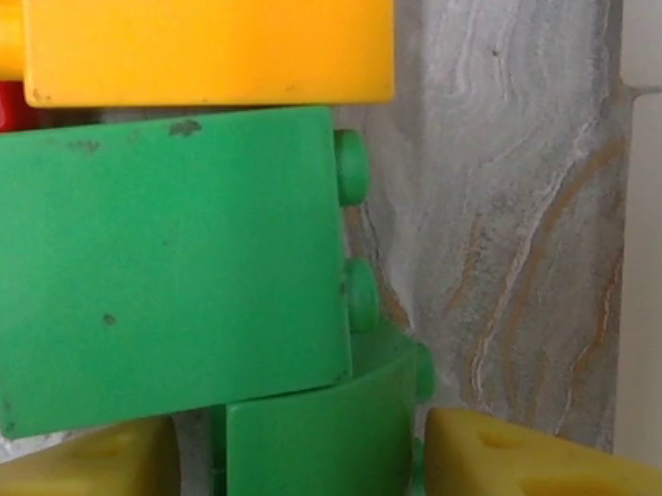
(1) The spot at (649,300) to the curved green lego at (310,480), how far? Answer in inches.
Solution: 1.9 inches.
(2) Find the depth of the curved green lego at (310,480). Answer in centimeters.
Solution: 7.6 centimeters.
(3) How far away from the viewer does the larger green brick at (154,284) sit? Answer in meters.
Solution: 0.066 meters.
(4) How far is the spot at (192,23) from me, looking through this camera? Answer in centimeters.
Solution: 6.3 centimeters.
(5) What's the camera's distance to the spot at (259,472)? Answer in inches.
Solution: 2.9 inches.
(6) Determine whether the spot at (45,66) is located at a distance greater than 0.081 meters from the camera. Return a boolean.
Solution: False
